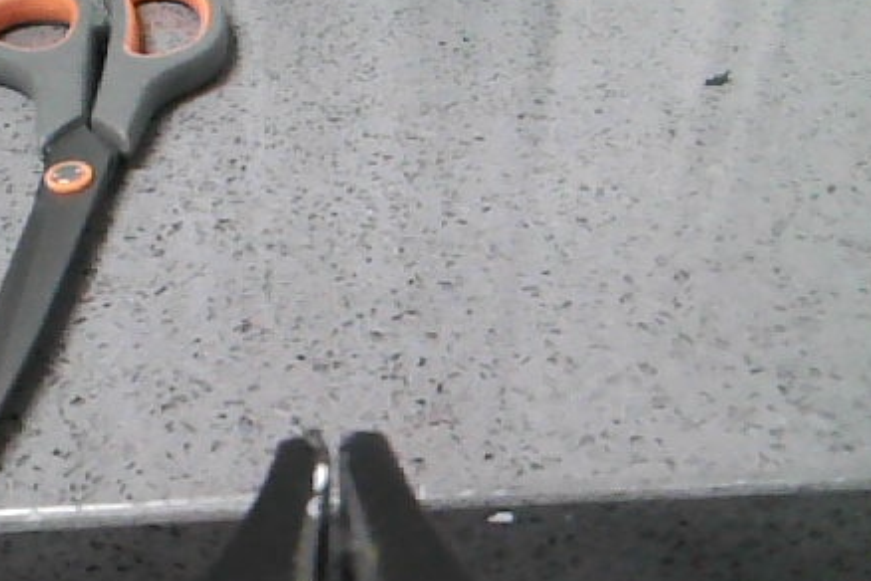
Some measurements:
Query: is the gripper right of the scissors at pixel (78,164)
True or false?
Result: True
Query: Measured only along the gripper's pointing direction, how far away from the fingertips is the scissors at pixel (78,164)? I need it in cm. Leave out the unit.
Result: 12.3
